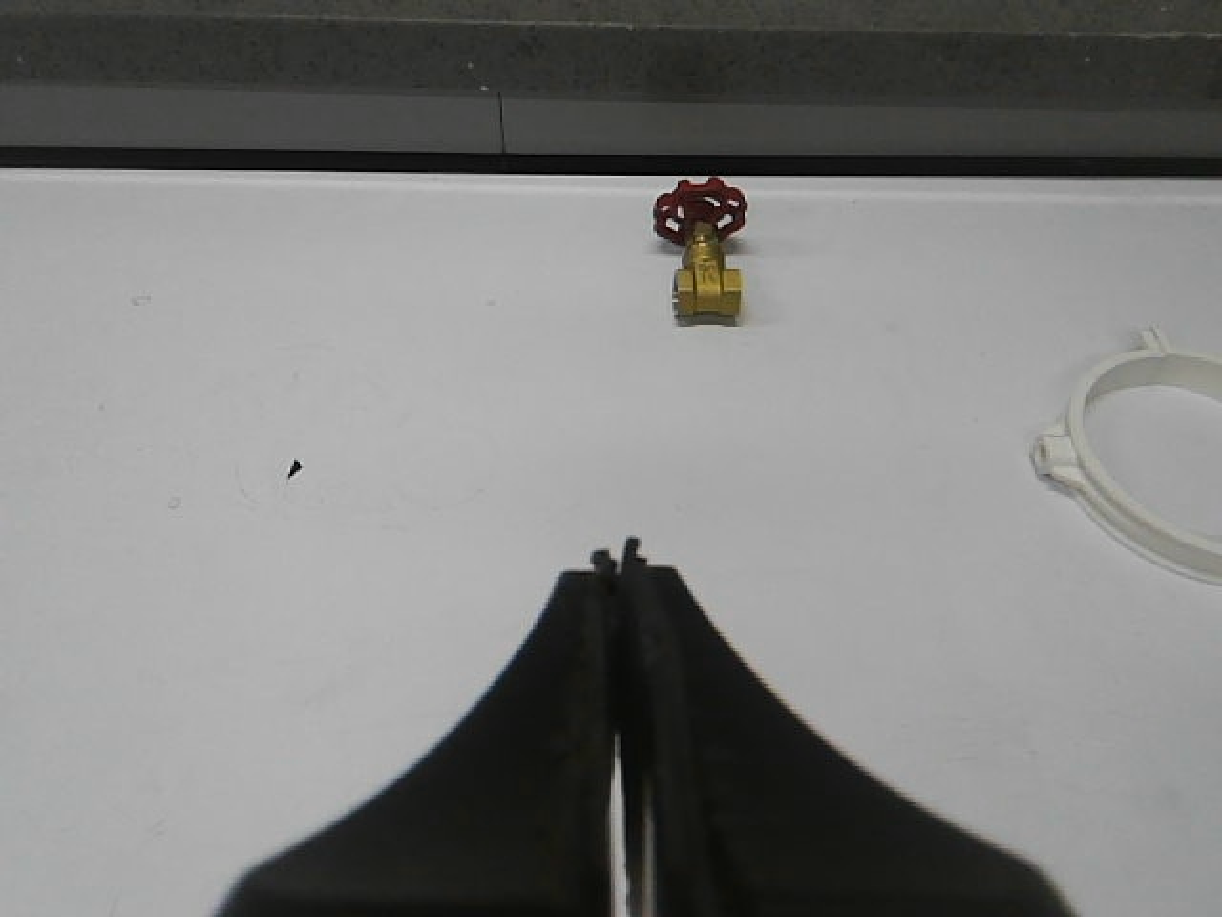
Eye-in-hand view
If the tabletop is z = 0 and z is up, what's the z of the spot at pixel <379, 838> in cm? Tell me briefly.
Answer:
It's 27.3 cm up.
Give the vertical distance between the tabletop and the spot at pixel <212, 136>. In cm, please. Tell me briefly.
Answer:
Its height is 1.7 cm.
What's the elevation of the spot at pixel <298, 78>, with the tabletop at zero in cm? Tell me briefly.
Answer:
Its height is 6.0 cm.
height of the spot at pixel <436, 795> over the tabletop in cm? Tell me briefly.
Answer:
It's 26.8 cm up.
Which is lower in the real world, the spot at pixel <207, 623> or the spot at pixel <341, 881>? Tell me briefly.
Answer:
It's the spot at pixel <207, 623>.
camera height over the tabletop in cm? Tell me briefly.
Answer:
The camera is at 34.0 cm.
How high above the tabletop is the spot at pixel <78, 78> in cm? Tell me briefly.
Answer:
Its height is 5.8 cm.
